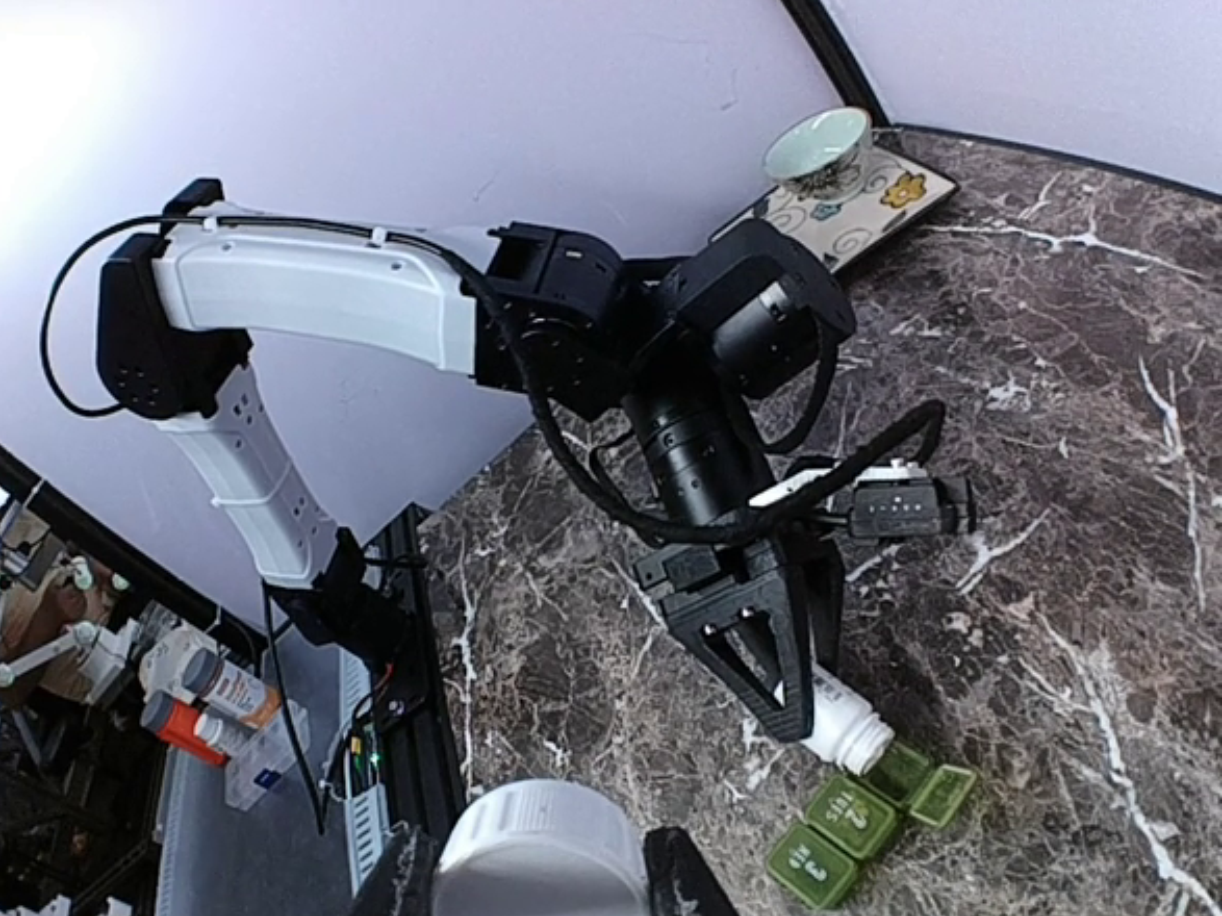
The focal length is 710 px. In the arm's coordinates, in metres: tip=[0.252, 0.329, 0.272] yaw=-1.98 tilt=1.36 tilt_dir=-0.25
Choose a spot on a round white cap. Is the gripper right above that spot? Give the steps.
Round white cap: pixel (540, 904)
Going straight down, the gripper lands at: (538, 861)
Error right in the picture ≈ 0.007 m
Error up in the picture ≈ -0.010 m
Picture right, in the arm's axes = (cos(yaw), sin(yaw)) = (cos(-1.98), sin(-1.98)) = (-0.398, -0.917)
Picture up, in the arm's axes = (-sin(yaw), cos(yaw)) = (0.917, -0.398)
Move = error right × picture right + error up × picture up = 0.007 × (-0.398, -0.917) + (-0.010) × (0.917, -0.398) = (-0.012, -0.002) m
Goal = tip + move = (0.252, 0.329) + (-0.012, -0.002) = (0.240, 0.327) m
Length of the move = √((-0.012)² + (-0.002)²) = 0.012 m
Lined up (within 0.02 m)? 0.012 < 0.02, so yes
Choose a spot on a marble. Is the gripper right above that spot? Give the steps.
Marble: pixel (1044, 648)
Going straight down, the gripper lands at: (538, 861)
Error right in the picture ≈ 0.110 m
Error up in the picture ≈ 0.128 m
Picture right, in the arm's axes = (cos(yaw), sin(yaw)) = (cos(-1.98), sin(-1.98)) = (-0.398, -0.917)
Picture up, in the arm's axes = (-sin(yaw), cos(yaw)) = (0.917, -0.398)
Move = error right × picture right + error up × picture up = 0.110 × (-0.398, -0.917) + 0.128 × (0.917, -0.398) = (0.074, -0.152) m
Goal = tip + move = (0.252, 0.329) + (0.074, -0.152) = (0.326, 0.177) m
Length of the move = √(0.074² + (-0.152)²) = 0.169 m
Lined up (within 0.02 m)? 0.169 ≥ 0.02, so no
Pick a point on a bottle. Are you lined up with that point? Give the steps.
Bottle: pixel (850, 735)
Going straight down, the gripper lands at: (538, 861)
Error right in the picture ≈ 0.009 m
Error up in the picture ≈ 0.107 m
Picture right, in the arm's axes = (cos(yaw), sin(yaw)) = (cos(-1.98), sin(-1.98)) = (-0.398, -0.917)
Picture up, in the arm's axes = (-sin(yaw), cos(yaw)) = (0.917, -0.398)
Move = error right × picture right + error up × picture up = 0.009 × (-0.398, -0.917) + 0.107 × (0.917, -0.398) = (0.095, -0.051) m
Goal = tip + move = (0.252, 0.329) + (0.095, -0.051) = (0.347, 0.278) m
Length of the move = √(0.095² + (-0.051)²) = 0.108 m
Lined up (within 0.02 m)? 0.108 ≥ 0.02, so no
